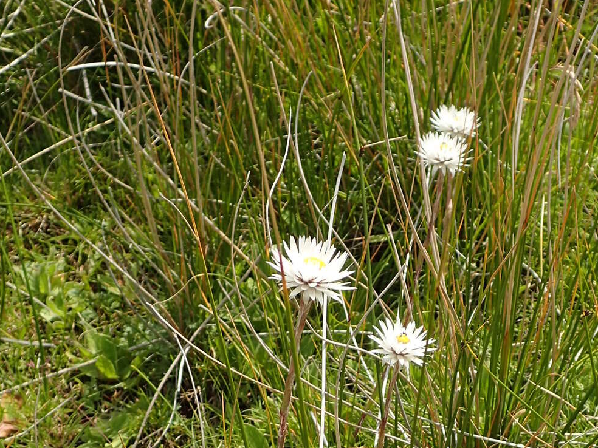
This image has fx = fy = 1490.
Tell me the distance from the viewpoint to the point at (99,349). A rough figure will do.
88 centimeters

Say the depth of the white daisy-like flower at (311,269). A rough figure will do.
61 centimeters

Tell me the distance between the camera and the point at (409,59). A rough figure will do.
87 centimeters

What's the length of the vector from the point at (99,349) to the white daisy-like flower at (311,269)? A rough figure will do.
30 centimeters

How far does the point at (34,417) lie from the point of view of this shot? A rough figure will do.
85 centimeters

